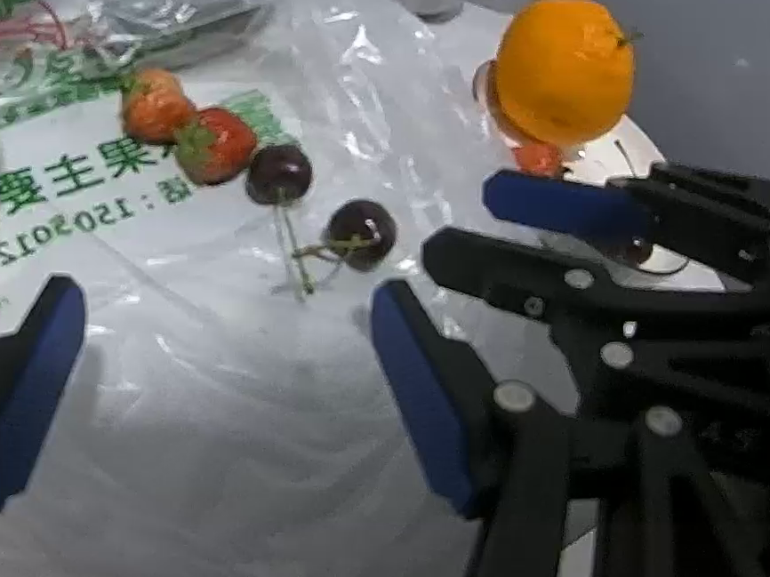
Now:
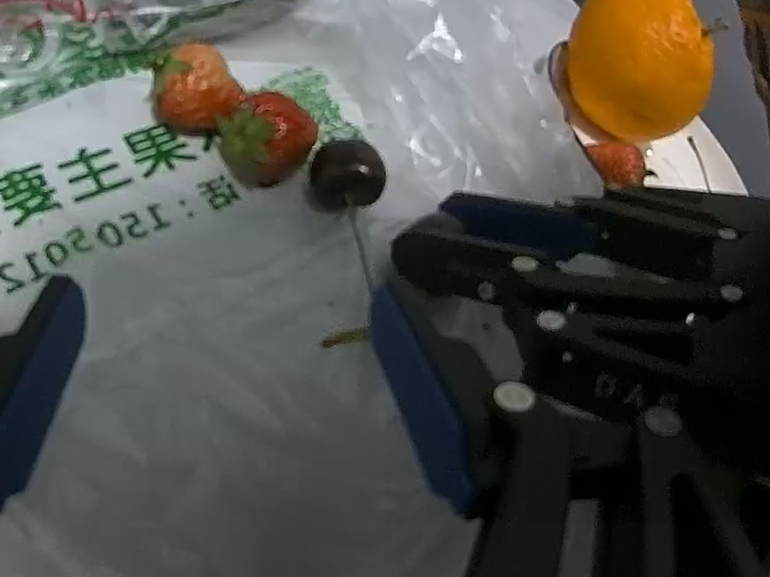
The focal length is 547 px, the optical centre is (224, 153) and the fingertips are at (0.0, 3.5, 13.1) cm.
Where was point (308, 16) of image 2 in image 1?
[254, 45]
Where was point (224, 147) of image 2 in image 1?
[179, 153]
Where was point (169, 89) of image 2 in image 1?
[133, 106]
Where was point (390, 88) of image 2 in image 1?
[328, 104]
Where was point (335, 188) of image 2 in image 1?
[270, 184]
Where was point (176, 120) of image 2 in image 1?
[140, 132]
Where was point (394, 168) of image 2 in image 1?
[325, 168]
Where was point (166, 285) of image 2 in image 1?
[130, 260]
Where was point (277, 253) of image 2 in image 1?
[221, 237]
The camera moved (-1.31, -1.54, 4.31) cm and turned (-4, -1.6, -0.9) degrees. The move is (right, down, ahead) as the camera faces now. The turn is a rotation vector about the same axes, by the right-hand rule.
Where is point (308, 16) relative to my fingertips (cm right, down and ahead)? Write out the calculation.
Match in image 1: (254, 45)
Lens distortion: small
Corrected for the turn = (254, 45) rotated by (4, 1.6, 0.9) degrees = (272, 5)
Shift in x = 272 − 308 = -36 px
Pixels from centre = 272 − 224 = 48 px
Depth = (focal length × move right − pixels from centre × move ahead) / shift = (547 × (-1.31) − 48 × 4.31) / (-36) = (-716.57 − 206.88) / (-36) = -923.45 / (-36) = 25.7 cm
Right of the camera ≈ 4.1 cm
Down from the camera ≈ -6.6 cm
From the fingertips = (right, down, depth) − fingertips = (4.1, -6.6, 25.7) − (0.0, 3.5, 13.1) = (4.1, -10.1, 12.6) cm
Would the fingertips close on that exact spot? no
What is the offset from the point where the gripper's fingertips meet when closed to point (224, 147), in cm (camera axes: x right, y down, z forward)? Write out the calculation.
Match in image 1: (179, 153)
Lens distortion: small
Corrected for the turn = (179, 153) rotated by (4, 1.6, 0.9) degrees = (195, 114)
Shift in y = 114 − 147 = -33 px
Pixels from centre = 114 − 153 = -39 px
Depth = (focal length × move down − pixels from centre × move ahead) / shift = (547 × (-1.54) − (-39) × 4.31) / (-33) = (-842.38 − (-168.09)) / (-33) = -674.29 / (-33) = 20.4 cm
Right of the camera = (x − centre x) × depth / focal length = (224 − 224) × 20.4 / 547 = 0.0 cm
Down from the camera = (y − centre y) × depth / focal length = (147 − 153) × 20.4 / 547 = -0.2 cm
From the fingertips = (right, down, depth) − fingertips = (0.0, -0.2, 20.4) − (0.0, 3.5, 13.1) = (0.0, -3.7, 7.3) cm
Would the fingertips close on that exact spot? no
